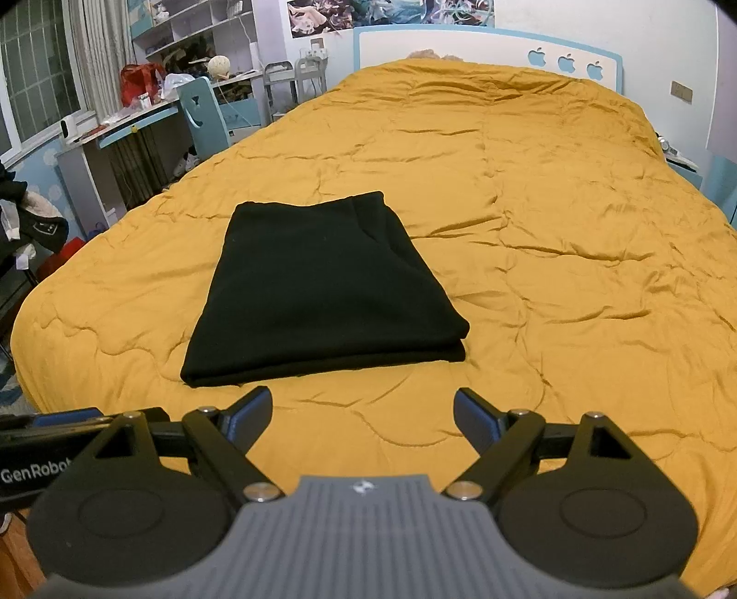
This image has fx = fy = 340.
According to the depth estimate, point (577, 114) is 113.7 cm from the camera.
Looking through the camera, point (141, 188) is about 216.9 cm away.
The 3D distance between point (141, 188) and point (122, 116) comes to 75.0 cm.
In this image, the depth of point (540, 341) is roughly 32.8 cm.
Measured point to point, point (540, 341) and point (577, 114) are 142.6 cm apart.
